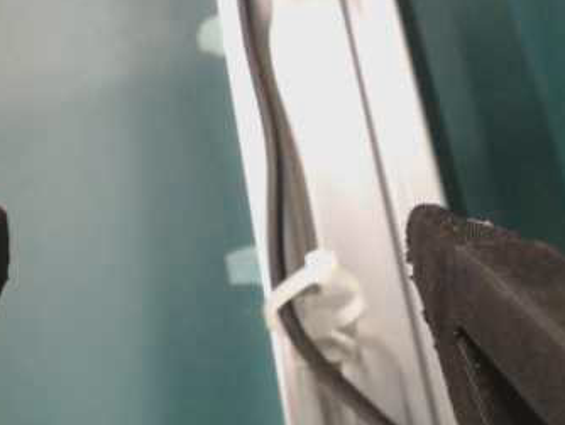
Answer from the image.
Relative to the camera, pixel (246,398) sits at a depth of 34.7 cm.
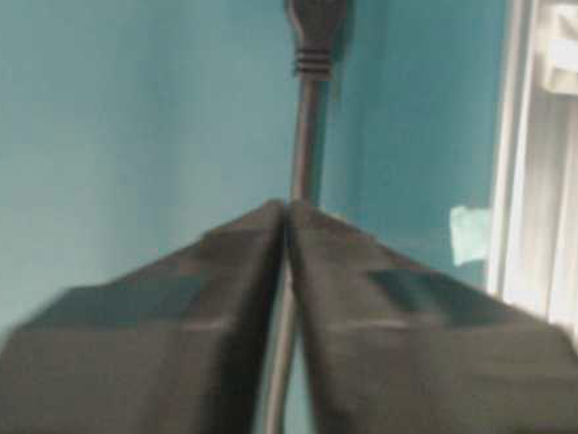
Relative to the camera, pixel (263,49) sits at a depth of 22.7 cm.
